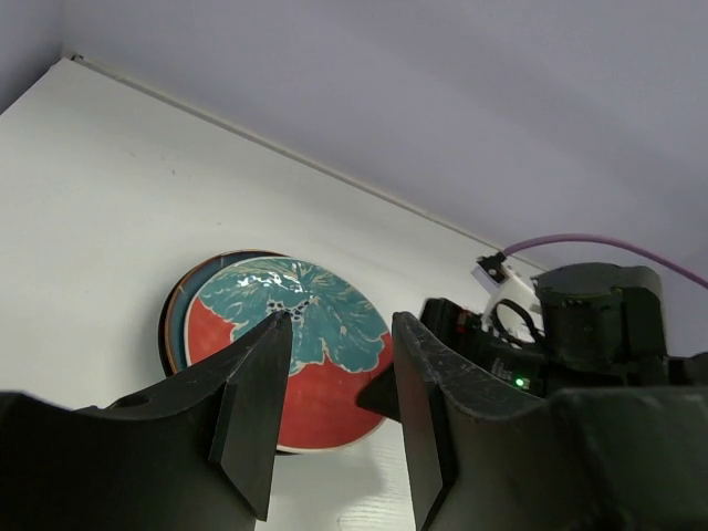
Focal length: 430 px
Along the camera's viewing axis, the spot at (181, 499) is 6.4 cm out.
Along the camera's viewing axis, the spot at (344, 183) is 73.3 cm out.
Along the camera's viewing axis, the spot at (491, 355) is 31.4 cm out.
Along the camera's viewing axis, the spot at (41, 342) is 35.1 cm out.
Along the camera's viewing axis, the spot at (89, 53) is 61.1 cm out.
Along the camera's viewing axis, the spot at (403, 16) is 57.8 cm out.
